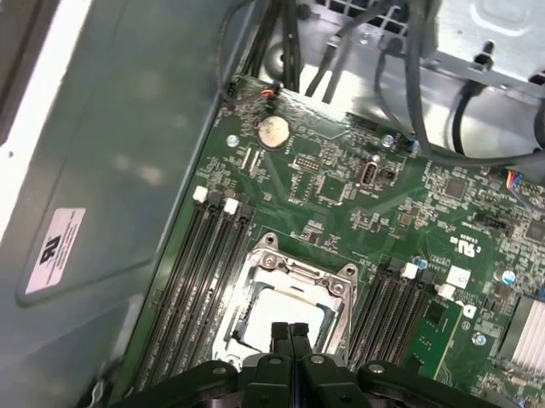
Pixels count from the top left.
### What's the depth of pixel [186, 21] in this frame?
5.6 in

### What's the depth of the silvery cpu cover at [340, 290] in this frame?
8.4 in

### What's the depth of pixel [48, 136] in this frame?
3.6 in

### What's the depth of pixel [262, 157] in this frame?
8.7 in

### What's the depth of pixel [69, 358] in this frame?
6.2 in

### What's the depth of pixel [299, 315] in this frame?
8.3 in

